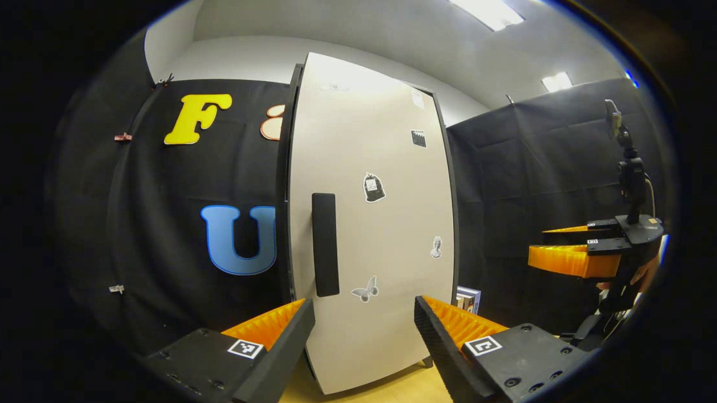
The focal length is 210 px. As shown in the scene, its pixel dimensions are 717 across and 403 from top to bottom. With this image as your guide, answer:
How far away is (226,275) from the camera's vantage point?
2.000 ft

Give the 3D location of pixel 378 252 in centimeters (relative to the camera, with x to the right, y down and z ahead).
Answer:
(3.1, 8.9, 30.8)

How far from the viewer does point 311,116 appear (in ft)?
0.934

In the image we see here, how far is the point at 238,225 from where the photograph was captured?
0.666 metres

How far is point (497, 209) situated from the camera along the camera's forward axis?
3.705ft

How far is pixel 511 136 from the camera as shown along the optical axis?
1017 mm

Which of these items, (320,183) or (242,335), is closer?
(242,335)

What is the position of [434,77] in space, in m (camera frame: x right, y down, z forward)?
(0.898, -1.683, 1.926)

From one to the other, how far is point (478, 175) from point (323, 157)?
1.330m

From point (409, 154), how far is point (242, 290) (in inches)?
30.16

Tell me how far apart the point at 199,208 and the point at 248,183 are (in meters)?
0.228

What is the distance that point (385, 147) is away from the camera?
345 millimetres

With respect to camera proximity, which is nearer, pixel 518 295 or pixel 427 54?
pixel 518 295

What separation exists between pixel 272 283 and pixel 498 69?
279.0 cm

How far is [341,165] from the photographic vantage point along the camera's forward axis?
0.298 m

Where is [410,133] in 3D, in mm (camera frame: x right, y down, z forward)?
(105, -155, 385)

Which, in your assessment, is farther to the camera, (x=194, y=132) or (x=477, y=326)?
(x=194, y=132)

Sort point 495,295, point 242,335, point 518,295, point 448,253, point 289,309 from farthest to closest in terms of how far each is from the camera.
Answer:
point 495,295 > point 518,295 > point 448,253 > point 289,309 > point 242,335

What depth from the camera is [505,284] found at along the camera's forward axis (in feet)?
3.152

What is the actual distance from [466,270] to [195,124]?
179.4 cm

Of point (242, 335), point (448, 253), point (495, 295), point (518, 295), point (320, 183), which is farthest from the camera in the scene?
point (495, 295)

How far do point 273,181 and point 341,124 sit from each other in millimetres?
545

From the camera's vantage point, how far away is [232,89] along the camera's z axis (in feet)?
2.342
